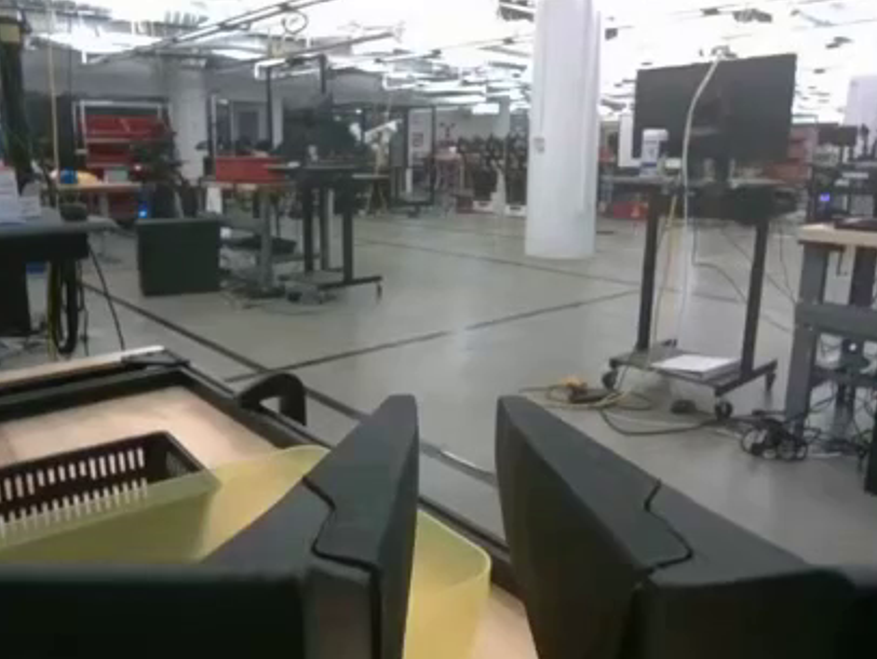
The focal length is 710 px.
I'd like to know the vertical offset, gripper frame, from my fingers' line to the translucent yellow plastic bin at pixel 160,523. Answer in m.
0.226 m down
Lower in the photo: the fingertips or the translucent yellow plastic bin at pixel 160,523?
the translucent yellow plastic bin at pixel 160,523
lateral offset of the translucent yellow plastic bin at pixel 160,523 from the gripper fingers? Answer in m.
0.154 m to the left
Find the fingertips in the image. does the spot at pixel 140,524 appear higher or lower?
lower
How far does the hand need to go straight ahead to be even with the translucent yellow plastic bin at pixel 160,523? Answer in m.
0.261 m
